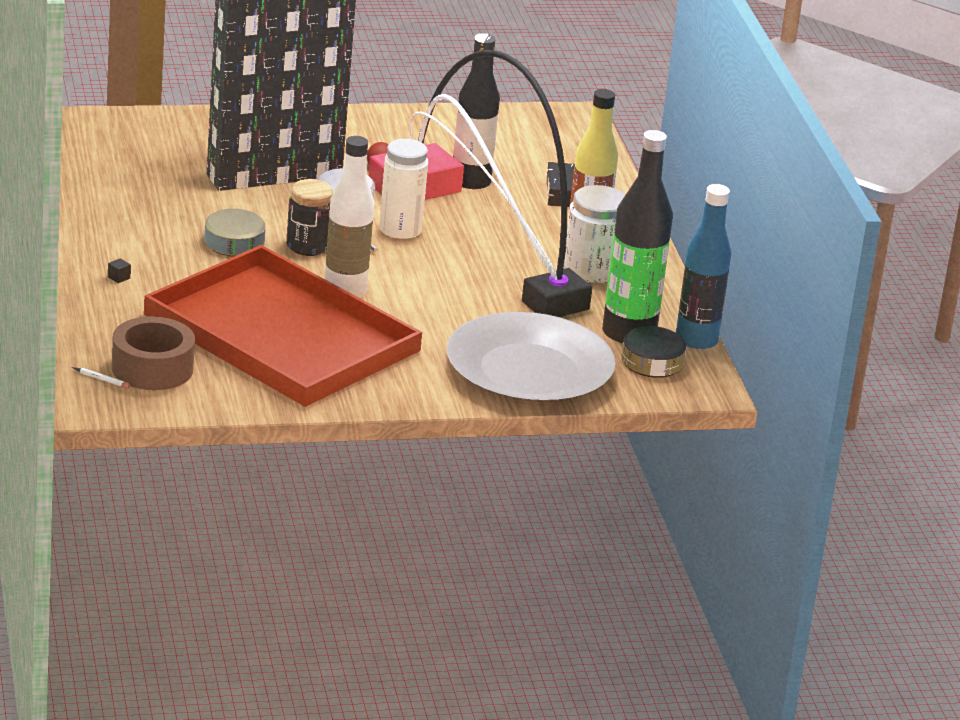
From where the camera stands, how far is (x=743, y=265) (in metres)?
4.68

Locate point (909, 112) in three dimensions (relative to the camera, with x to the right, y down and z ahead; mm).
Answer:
(724, -417, 5435)

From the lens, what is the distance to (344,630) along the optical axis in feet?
15.77

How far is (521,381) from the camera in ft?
14.05

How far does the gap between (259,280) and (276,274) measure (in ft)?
0.10

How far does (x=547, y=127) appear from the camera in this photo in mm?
4940

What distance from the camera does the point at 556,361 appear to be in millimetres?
4336

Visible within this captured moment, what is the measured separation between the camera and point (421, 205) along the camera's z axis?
15.010 ft

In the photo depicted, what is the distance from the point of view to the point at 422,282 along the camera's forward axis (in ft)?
14.75

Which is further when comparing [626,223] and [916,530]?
[916,530]

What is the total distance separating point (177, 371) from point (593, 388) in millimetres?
545

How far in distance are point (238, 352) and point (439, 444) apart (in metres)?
1.07

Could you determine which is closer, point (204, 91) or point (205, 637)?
point (205, 637)

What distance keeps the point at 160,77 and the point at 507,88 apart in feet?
4.18

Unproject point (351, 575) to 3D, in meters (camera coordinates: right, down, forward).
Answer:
(-0.196, 0.329, 4.929)

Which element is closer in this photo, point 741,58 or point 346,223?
point 346,223

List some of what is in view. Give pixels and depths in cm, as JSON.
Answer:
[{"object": "bottle", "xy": [480, 114], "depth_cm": 468.2}]

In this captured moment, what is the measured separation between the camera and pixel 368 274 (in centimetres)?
444.4
